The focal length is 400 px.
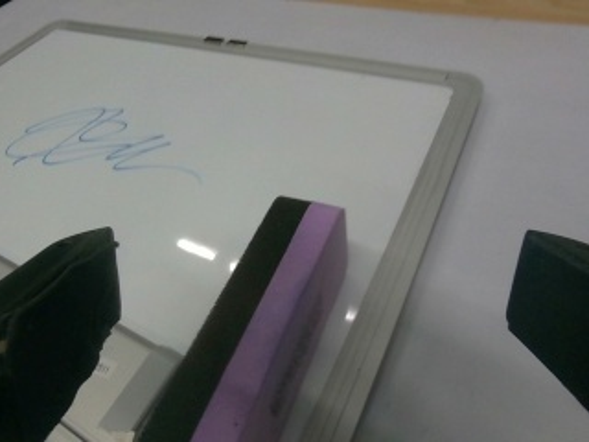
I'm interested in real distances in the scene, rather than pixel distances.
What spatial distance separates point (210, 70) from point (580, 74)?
26.9cm

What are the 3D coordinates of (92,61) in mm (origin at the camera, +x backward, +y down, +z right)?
(-364, -150, -190)

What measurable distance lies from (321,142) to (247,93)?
3.22 inches

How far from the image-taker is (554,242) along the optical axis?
0.270 feet

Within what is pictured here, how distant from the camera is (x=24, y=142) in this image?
29.9 centimetres

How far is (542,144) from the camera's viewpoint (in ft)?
0.812

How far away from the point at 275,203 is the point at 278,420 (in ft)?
0.276

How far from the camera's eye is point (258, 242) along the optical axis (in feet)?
0.511

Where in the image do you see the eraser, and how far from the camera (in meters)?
(278, 314), 0.135 meters

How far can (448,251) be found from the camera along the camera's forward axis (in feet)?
0.685

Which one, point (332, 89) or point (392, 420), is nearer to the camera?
point (392, 420)

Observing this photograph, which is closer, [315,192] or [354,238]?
[354,238]

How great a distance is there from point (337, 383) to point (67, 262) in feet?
0.427

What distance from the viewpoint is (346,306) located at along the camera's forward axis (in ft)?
0.623

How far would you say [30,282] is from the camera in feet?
0.202

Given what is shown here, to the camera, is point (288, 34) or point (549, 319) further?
point (288, 34)

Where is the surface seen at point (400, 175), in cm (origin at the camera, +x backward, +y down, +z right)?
(-23.6, -2.6, 6.1)

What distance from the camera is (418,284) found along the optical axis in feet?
0.651
